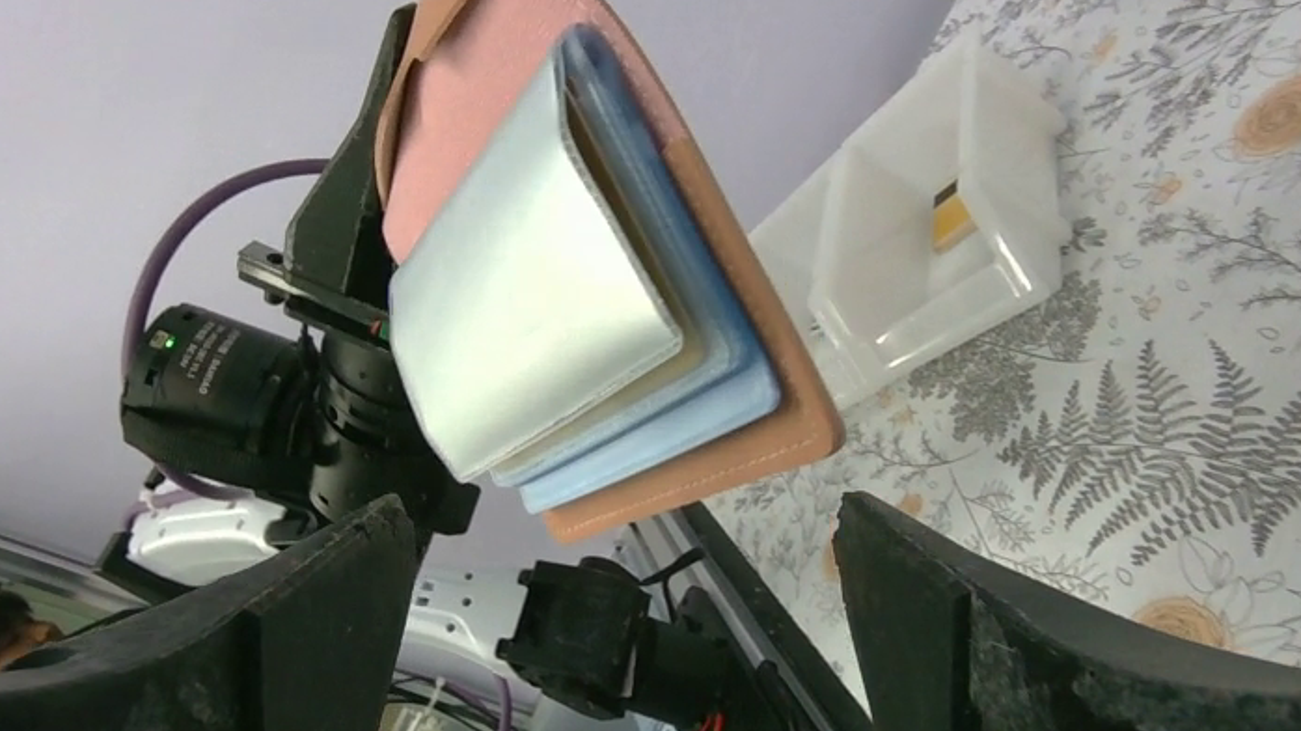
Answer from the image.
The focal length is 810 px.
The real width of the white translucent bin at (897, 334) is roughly 6.0 inches.
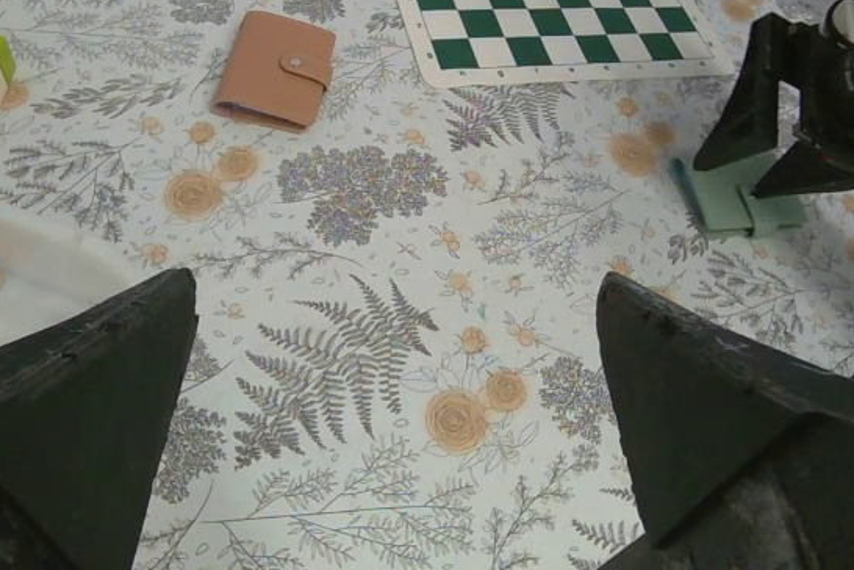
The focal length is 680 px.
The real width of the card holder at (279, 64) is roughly 3.1 inches.
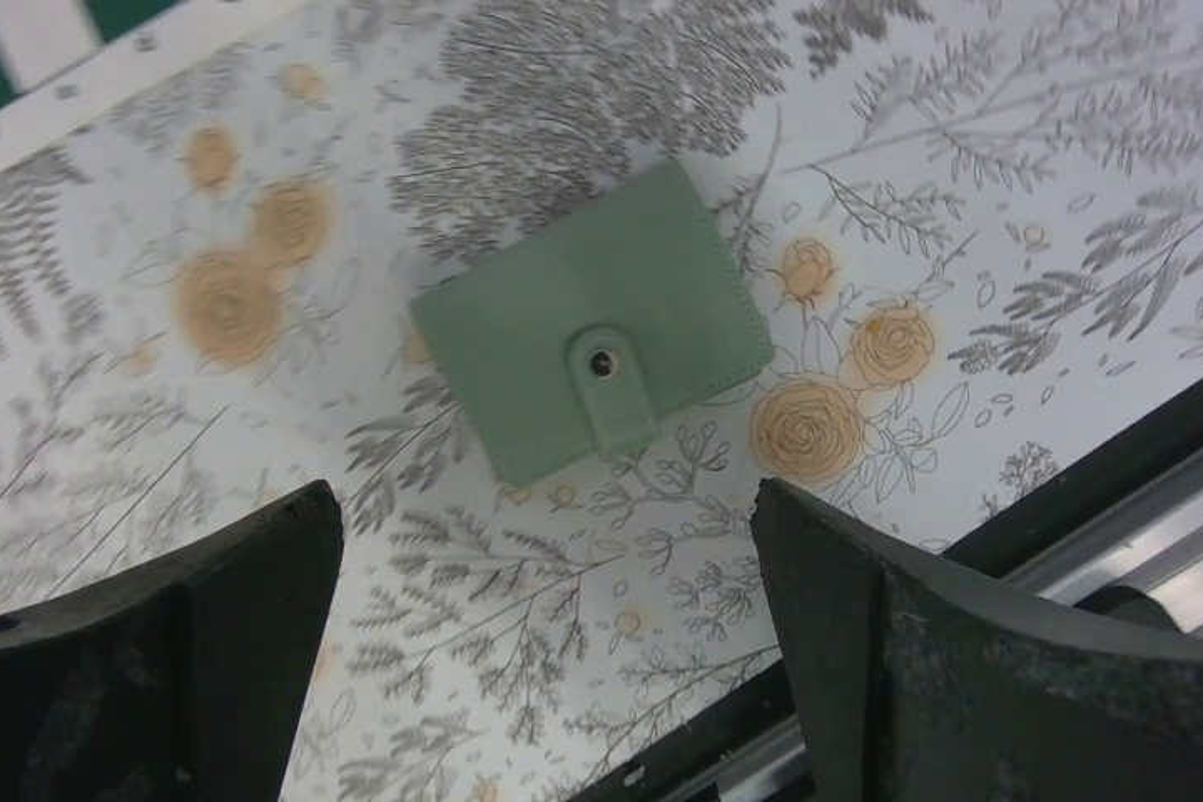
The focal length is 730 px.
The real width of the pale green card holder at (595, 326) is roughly 4.0 inches.
